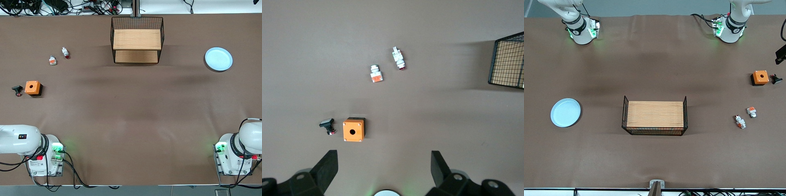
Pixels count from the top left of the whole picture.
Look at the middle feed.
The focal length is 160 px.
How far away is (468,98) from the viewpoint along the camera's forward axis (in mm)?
613

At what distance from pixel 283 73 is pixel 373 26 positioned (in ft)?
1.329

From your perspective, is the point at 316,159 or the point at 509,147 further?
the point at 316,159

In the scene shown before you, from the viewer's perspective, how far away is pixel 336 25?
0.585 metres

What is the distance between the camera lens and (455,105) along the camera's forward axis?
24.46 inches

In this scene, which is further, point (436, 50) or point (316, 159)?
point (316, 159)

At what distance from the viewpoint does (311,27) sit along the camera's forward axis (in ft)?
1.940

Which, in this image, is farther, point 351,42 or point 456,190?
point 351,42

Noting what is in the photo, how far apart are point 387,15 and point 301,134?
60.2cm

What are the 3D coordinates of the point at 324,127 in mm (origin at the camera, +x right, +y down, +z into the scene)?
(-297, 117, 669)

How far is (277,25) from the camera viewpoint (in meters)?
0.595

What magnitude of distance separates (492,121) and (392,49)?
485mm

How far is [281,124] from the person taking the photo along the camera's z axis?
67.6 cm

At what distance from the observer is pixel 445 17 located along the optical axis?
0.560 m

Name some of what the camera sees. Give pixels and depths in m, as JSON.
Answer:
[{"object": "red button", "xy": [398, 58], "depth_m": 0.565}]

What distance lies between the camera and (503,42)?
0.557 m

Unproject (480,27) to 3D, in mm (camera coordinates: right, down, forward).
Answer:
(309, -257, 561)

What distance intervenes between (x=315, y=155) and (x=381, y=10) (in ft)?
2.161
